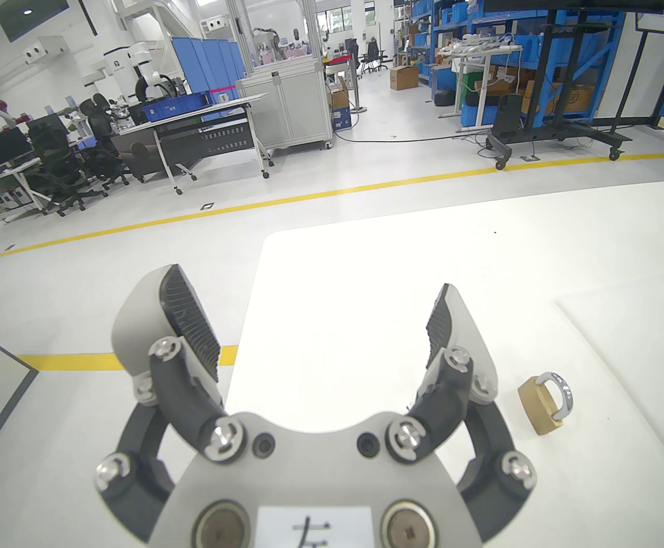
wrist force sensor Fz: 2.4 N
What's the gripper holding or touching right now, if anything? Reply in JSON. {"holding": null, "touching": null}
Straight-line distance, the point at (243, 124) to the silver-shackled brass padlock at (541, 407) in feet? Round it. roughly 11 ft
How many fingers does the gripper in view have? The gripper has two fingers.
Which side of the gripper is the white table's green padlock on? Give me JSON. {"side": "right", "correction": "the padlock's body is brass-coloured, not green"}
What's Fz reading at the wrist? 2.4 N
